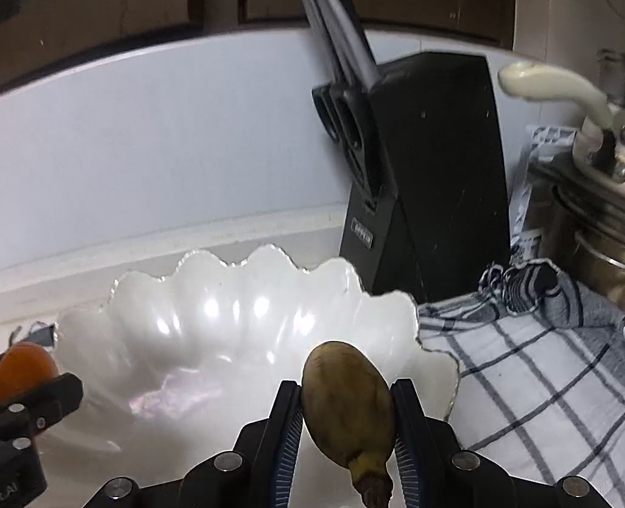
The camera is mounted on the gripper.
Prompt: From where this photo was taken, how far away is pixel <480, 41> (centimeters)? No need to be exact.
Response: Approximately 41 centimeters.

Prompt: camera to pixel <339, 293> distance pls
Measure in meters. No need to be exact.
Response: Approximately 0.28 meters.

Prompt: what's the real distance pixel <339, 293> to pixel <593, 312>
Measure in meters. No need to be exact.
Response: Approximately 0.24 meters.

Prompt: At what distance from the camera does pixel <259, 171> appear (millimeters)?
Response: Approximately 369 millimeters.

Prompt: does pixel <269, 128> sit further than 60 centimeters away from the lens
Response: No.

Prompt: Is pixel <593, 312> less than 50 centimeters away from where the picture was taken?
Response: Yes.

